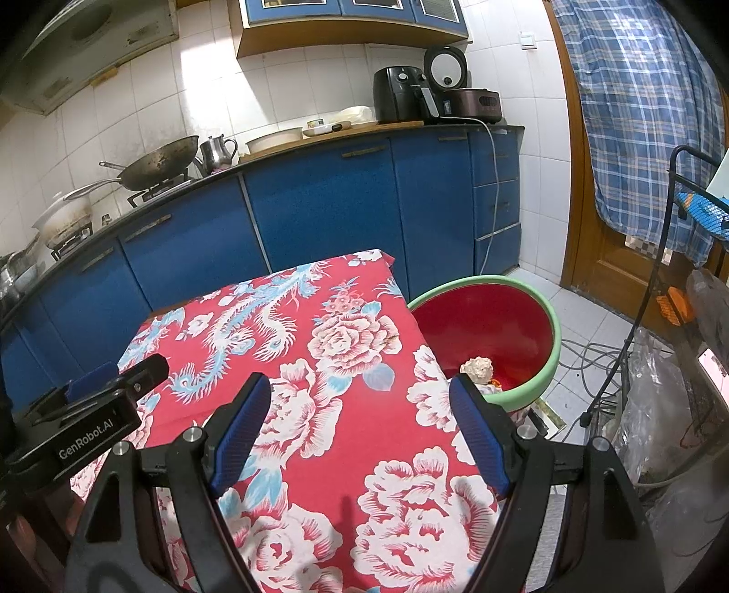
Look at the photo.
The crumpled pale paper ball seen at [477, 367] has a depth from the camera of 49 centimetres.
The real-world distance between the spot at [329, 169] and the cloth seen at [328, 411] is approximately 68 centimetres.
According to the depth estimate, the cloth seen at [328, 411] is 26 centimetres from the camera.
